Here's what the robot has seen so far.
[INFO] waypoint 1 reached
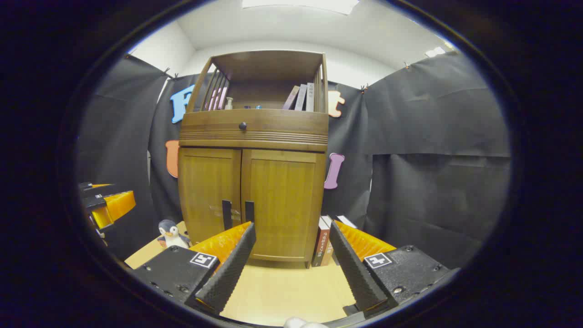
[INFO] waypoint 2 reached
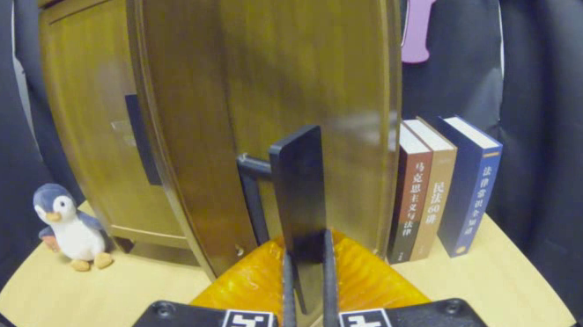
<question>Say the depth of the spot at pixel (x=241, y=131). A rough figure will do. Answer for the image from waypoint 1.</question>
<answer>approx. 0.47 m</answer>
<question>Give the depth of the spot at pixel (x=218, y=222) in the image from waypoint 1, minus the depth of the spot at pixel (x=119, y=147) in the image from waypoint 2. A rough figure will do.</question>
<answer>0.11 m</answer>
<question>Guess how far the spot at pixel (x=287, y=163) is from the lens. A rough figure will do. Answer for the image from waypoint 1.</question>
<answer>approx. 0.48 m</answer>
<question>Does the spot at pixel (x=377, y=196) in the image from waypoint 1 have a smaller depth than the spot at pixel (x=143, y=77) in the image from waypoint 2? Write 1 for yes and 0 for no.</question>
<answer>0</answer>
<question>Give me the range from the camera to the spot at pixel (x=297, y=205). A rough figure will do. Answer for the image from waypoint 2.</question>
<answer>approx. 0.11 m</answer>
